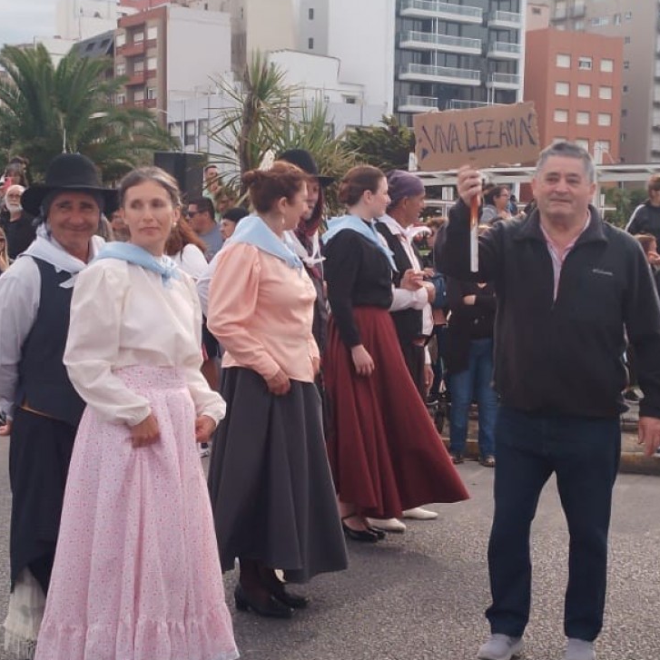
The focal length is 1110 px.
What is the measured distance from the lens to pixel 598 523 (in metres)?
4.56

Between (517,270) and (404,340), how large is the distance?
251 centimetres

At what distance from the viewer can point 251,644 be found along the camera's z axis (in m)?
4.90

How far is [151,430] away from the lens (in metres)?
4.09

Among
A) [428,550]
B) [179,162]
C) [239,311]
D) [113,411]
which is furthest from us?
[179,162]

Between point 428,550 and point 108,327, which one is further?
point 428,550

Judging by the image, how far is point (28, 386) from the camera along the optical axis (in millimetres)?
4456

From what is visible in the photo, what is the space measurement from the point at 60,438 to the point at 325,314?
2173 millimetres

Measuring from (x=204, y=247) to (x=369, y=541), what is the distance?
3.53m

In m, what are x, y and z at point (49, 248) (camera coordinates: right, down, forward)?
(-1.15, -0.33, 4.51)

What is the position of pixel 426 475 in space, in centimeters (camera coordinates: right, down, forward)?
(57, 85, 651)

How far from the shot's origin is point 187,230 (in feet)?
27.6

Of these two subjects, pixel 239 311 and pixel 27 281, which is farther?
pixel 239 311

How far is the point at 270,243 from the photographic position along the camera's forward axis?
211 inches

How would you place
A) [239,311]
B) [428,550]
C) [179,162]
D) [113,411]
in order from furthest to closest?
1. [179,162]
2. [428,550]
3. [239,311]
4. [113,411]

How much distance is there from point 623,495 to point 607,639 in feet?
10.5

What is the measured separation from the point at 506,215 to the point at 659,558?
24.4 feet

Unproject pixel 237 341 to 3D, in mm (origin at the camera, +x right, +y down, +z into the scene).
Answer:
(-438, 56, 5224)

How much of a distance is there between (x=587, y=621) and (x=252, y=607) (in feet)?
5.31

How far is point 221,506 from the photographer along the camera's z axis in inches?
206

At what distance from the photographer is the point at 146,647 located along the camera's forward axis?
400cm

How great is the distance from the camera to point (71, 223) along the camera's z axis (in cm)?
457

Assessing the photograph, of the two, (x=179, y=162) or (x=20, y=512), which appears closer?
(x=20, y=512)
